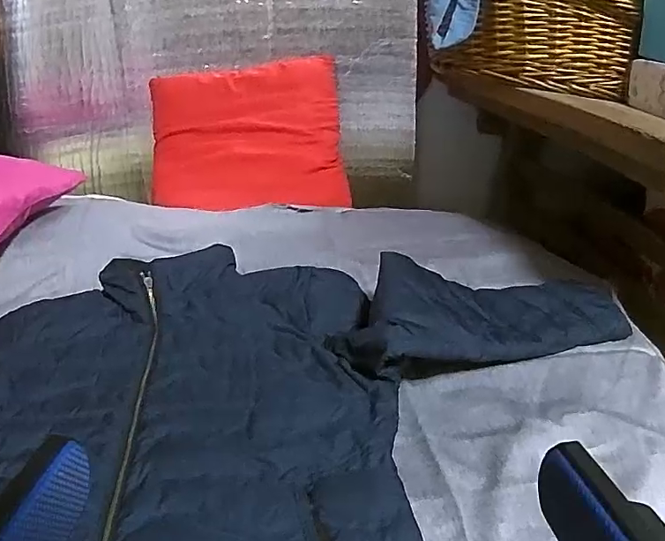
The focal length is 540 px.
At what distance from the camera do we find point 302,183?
105.1 cm

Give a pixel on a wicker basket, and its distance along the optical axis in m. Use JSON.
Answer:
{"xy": [539, 31], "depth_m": 0.760}

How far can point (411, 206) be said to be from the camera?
4.378 feet

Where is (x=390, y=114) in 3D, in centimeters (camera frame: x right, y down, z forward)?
(13.4, -35.9, 121.0)

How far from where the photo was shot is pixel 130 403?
490mm

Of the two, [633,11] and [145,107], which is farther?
[145,107]

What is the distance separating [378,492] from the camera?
38.9 cm

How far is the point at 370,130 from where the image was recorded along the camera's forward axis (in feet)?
4.012

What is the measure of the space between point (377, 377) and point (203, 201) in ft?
2.091

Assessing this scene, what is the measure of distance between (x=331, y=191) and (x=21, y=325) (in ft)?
2.117

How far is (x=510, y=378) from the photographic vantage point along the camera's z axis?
1.764ft

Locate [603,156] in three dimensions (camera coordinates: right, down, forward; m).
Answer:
(0.361, -0.152, 0.646)

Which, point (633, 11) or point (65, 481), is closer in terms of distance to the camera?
point (65, 481)

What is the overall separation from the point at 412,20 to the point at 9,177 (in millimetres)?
879

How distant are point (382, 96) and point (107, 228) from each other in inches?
26.83

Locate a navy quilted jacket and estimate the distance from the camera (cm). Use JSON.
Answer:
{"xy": [205, 437], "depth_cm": 44.2}

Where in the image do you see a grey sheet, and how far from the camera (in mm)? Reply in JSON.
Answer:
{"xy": [495, 439], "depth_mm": 453}

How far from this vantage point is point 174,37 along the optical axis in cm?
108.7

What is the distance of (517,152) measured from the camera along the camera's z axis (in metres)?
1.265

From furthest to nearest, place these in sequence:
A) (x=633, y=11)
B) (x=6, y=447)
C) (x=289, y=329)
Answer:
(x=633, y=11) → (x=289, y=329) → (x=6, y=447)
